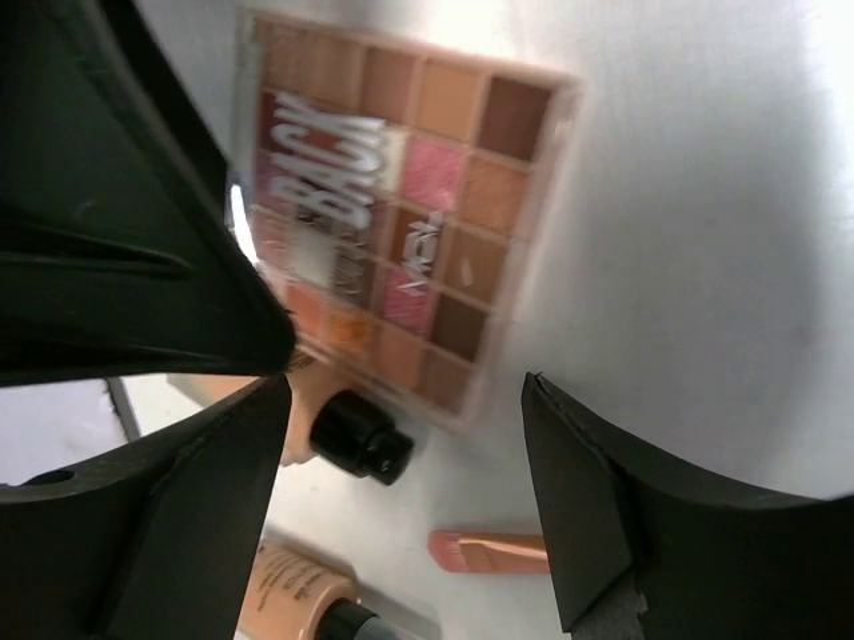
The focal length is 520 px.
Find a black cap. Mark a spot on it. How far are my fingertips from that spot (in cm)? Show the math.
Where the fingertips would meet: pixel (405, 386), depth ≈ 14.9 cm
Black cap: pixel (354, 434), depth ≈ 16.4 cm
Forward = object depth - fingertip depth = 16.4 - 14.9 = 1.5 cm
Right of the fingertips ≈ -1.7 cm
Down from the fingertips ≈ 1.7 cm
Straight-line distance = √(forward² + right² + down²) = √(1.5² + (-1.7)² + 1.7²) = 2.8 cm
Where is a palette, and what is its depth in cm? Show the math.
Position in the image: (395, 159)
Edges: (344, 365), (413, 43)
Apparent span = √((413 - 344)² + (365 - 43)²) = 329 px
Physical span ≈ 10.0 cm
Distance = focal length × physical span / apparent span = 520 × 10.0 / 329 = 15.8 cm
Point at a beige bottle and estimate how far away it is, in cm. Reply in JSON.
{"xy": [298, 599], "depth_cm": 20.3}
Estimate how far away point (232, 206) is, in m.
0.189
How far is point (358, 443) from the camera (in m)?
0.163
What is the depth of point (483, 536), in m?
0.173
